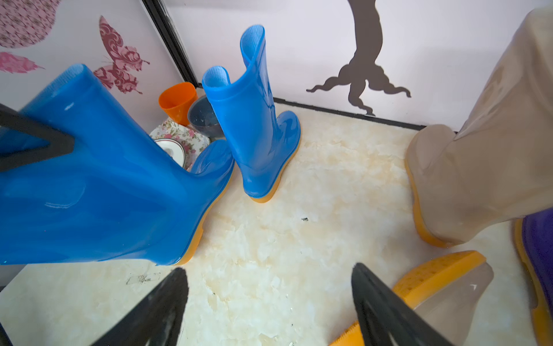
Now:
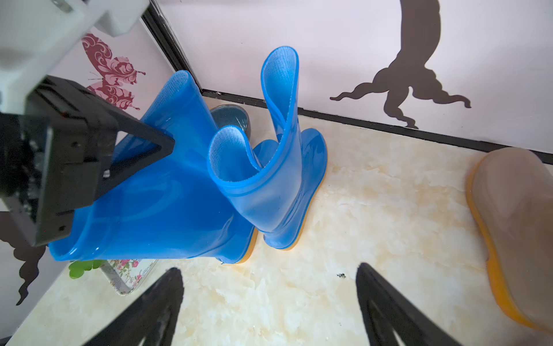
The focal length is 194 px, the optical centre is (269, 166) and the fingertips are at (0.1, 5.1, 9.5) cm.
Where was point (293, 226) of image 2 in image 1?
[267, 178]
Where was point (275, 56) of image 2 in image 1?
[251, 31]
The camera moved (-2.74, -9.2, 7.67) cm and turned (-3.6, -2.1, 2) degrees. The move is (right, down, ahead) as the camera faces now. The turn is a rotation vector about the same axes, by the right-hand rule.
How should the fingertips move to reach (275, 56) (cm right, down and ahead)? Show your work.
Match in image 1: (251, 31)
Lens distortion: small, but non-square pixels can throw off triangulation
Estimated depth ≈ 16.6 cm
Right of the camera ≈ 0.6 cm
Down from the camera ≈ -8.8 cm
From the fingertips = (right, down, depth) - fingertips = (0.6, -8.8, 16.6) - (0.1, 5.1, 9.5) = (0.5, -13.9, 7.1) cm
Between the fingers? no
